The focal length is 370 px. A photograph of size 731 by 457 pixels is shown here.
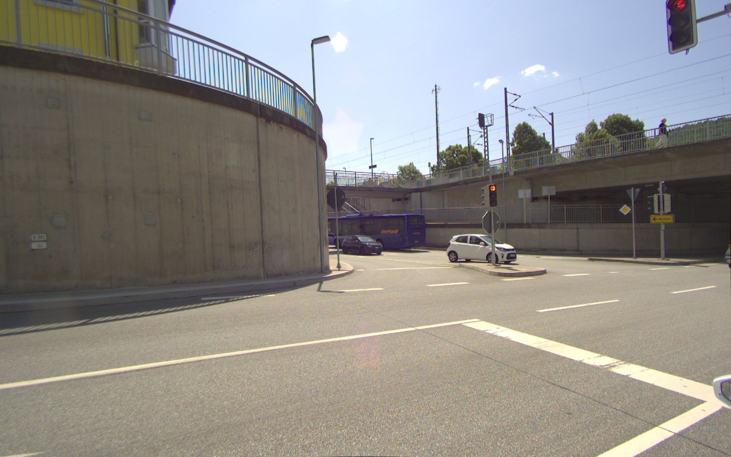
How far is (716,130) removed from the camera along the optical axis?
20.5 meters

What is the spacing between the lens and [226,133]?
10026 mm

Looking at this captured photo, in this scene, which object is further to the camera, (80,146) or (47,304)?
(80,146)

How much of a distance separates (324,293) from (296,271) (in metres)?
4.27

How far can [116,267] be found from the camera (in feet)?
26.4

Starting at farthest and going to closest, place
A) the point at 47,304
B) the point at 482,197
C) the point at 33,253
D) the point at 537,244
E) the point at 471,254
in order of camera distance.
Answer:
the point at 537,244
the point at 471,254
the point at 482,197
the point at 33,253
the point at 47,304

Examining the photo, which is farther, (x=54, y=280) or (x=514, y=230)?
(x=514, y=230)

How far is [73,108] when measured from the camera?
7615 millimetres

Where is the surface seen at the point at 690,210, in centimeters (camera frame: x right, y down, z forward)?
(2844, -180, 3314)

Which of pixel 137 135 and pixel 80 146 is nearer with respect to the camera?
pixel 80 146

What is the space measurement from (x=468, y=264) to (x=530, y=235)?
1494 centimetres

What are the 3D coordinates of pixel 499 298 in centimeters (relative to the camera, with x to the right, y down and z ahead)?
(286, 141, 817)

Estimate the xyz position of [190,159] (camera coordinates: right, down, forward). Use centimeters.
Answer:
(-435, -170, 920)

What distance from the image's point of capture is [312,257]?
1396 centimetres

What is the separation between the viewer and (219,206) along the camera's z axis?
9784mm

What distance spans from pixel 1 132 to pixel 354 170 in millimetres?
28116

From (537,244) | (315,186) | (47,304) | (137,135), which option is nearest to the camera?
(47,304)

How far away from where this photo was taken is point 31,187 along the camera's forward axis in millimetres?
7251

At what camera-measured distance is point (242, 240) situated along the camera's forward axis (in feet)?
34.0

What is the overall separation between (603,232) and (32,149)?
30988mm

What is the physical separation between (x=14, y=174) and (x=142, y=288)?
3066 mm

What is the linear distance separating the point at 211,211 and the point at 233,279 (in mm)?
1782

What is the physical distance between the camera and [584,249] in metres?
26.5
